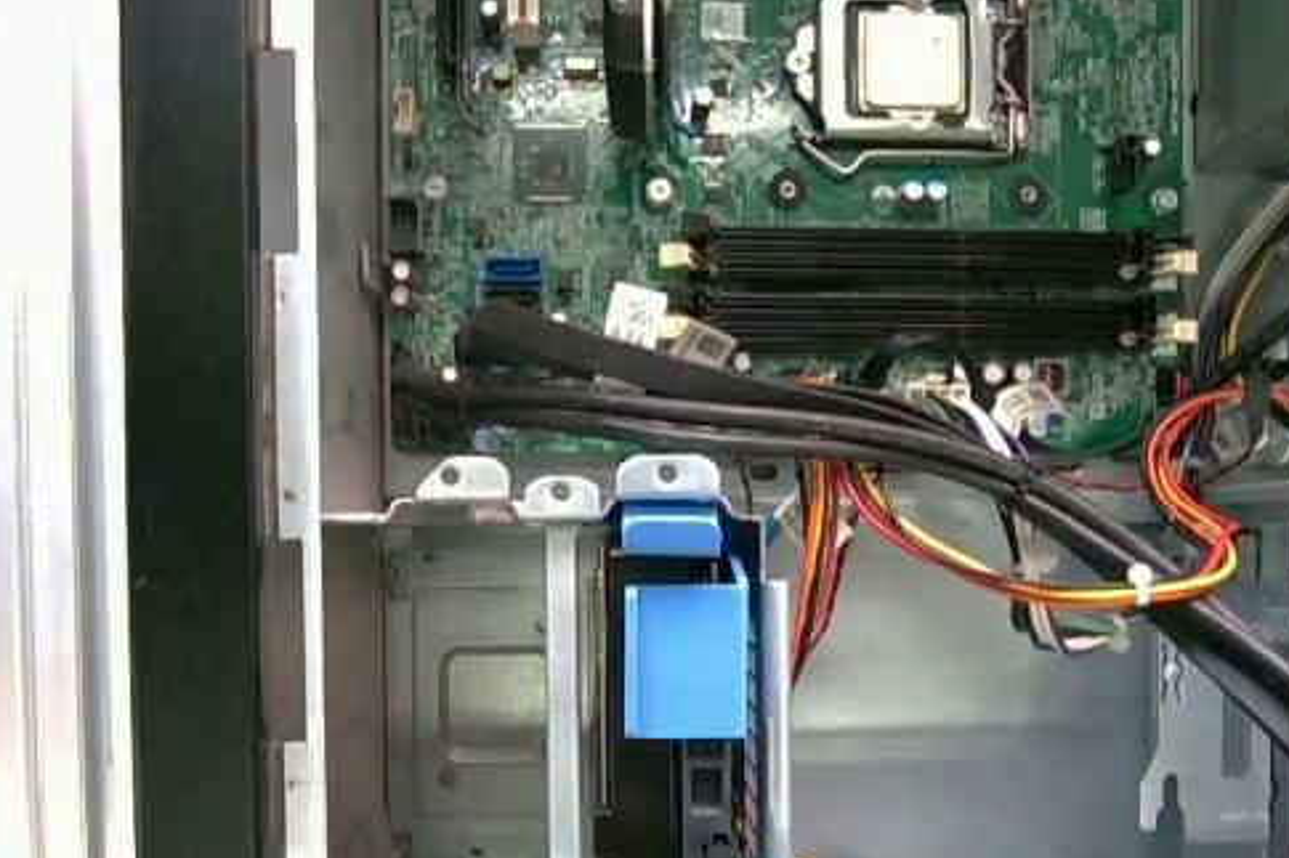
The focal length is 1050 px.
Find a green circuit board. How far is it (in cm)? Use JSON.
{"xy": [503, 136], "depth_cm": 31.3}
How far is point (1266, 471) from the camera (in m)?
0.317
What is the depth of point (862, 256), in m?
0.316
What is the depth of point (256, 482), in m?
0.158
